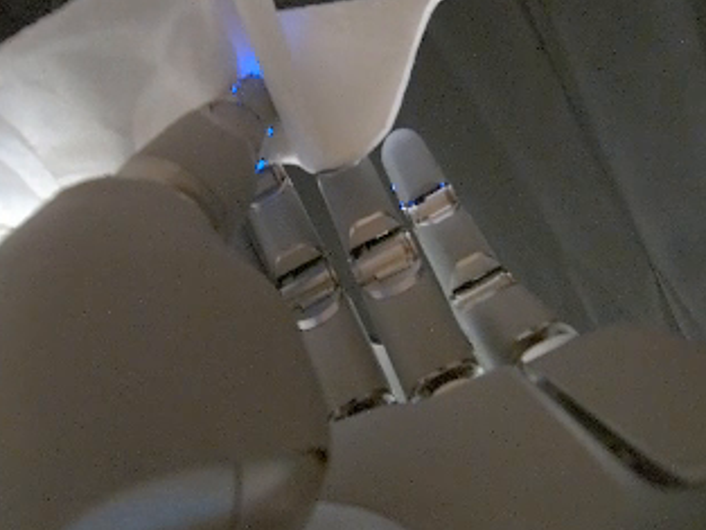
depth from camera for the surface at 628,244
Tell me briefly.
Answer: 59.8 cm from the camera.
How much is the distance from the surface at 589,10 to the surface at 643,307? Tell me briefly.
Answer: The distance is about 37.3 cm.
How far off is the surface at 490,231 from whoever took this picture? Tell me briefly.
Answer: Close to 66.8 cm.
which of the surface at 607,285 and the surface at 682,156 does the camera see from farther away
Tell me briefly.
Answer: The farther one is the surface at 607,285.
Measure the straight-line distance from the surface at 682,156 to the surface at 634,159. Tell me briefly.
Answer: Straight line: 3.6 cm.
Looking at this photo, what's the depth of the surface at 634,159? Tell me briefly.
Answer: It's 51.5 cm away.
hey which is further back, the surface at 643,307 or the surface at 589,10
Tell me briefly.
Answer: The surface at 643,307 is more distant.
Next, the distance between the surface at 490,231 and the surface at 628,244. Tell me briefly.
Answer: It comes to 14.9 cm.
